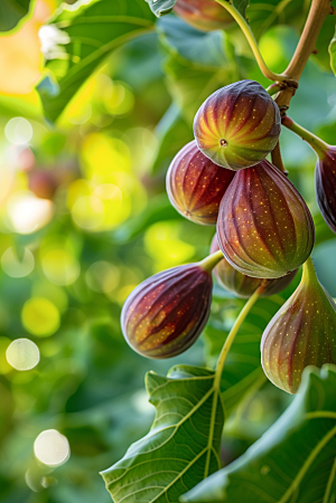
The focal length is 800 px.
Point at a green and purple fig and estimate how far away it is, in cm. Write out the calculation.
Location: (264, 224)
Edges: (253, 167), (276, 277)
Size in pixels = √((276 - 253)² + (277 - 167)²) = 112 px
True size ≈ 5.5 cm
Distance = focal length · true size / size in pixels = 800 · 5.5 / 112 = 39.3 cm
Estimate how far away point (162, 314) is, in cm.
44.1
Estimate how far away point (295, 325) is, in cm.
40.4
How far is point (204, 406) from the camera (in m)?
0.481
